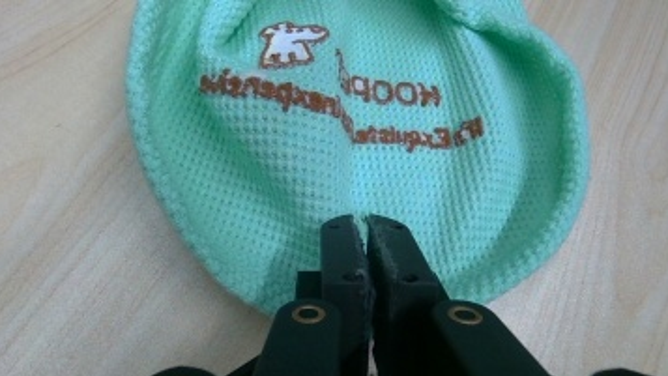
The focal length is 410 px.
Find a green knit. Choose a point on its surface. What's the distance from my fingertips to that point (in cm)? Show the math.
Where the fingertips would meet: at (360, 251), depth ~ 11.4 cm
Green knit: at (350, 103), depth ~ 11.2 cm
Ahead = object depth - fingertip depth = 11.2 - 11.4 = -0.2 cm
Right of the fingertips ~ -0.3 cm
Down from the fingertips ~ -4.1 cm
Straight-line distance = sqrt(ahead**2 + right**2 + down**2) = sqrt((-0.2)**2 + (-0.3)**2 + (-4.1)**2) = 4.1 cm
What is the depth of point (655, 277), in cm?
12.9
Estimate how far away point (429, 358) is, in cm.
7.2
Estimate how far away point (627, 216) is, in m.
0.136
